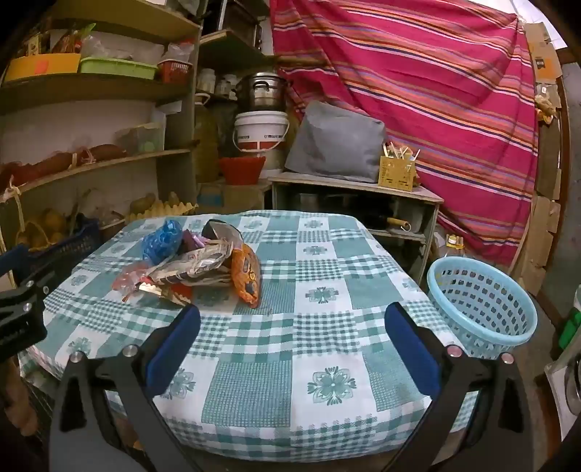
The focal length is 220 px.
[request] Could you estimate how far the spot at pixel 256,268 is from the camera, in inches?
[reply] Somewhere near 14.0 in.
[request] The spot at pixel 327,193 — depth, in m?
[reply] Maybe 1.086 m.
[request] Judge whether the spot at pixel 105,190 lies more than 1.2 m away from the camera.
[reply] No
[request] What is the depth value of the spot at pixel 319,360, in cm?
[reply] The depth is 20.9 cm.
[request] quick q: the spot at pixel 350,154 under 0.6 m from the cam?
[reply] No
